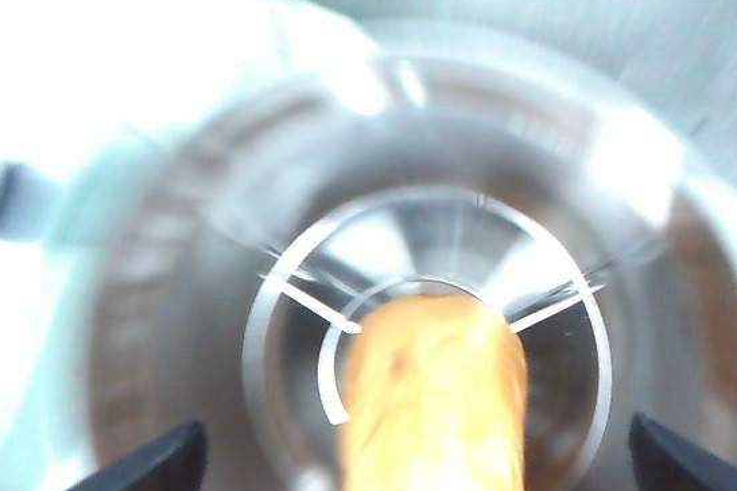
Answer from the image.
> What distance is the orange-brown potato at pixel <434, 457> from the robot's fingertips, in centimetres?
~1.2 centimetres
